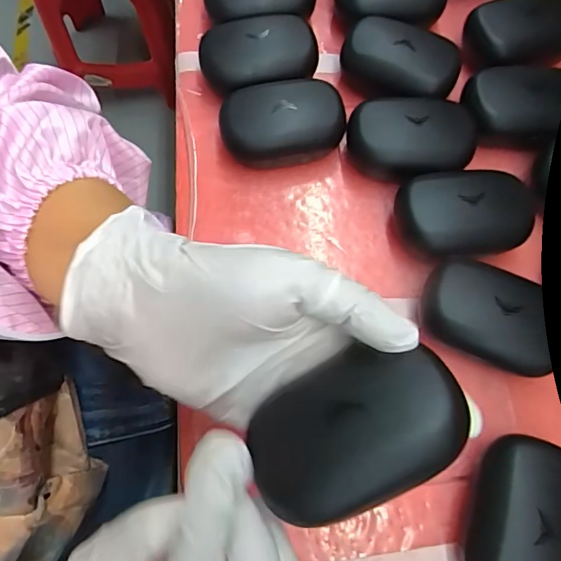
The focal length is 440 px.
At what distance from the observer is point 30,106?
215 mm

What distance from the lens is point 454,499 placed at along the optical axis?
25.1 centimetres

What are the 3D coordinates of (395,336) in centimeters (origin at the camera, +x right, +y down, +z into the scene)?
(4.4, 2.2, 17.1)

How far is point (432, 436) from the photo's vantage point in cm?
15.6

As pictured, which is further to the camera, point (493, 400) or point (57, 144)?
point (493, 400)

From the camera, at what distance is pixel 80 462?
0.26m

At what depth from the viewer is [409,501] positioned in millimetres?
250

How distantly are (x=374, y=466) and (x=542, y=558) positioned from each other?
0.13m

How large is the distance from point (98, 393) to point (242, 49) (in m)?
0.26

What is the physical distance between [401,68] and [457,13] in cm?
12.5

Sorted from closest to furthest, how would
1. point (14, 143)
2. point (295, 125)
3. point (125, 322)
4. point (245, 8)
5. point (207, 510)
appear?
point (207, 510) < point (125, 322) < point (14, 143) < point (295, 125) < point (245, 8)

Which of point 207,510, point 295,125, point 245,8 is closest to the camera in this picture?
point 207,510

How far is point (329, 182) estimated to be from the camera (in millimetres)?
318

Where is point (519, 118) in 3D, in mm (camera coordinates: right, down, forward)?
(165, -112, 304)

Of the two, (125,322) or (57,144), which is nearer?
(125,322)

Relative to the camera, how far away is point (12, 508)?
18.0 centimetres

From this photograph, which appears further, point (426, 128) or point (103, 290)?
point (426, 128)

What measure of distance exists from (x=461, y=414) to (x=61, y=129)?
8.60 inches

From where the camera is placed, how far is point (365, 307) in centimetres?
17.2

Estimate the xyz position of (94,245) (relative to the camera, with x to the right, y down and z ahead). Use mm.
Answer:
(-76, -14, 180)

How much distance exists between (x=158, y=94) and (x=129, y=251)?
1158 millimetres

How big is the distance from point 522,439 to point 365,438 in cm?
13.4

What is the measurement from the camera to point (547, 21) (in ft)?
1.06
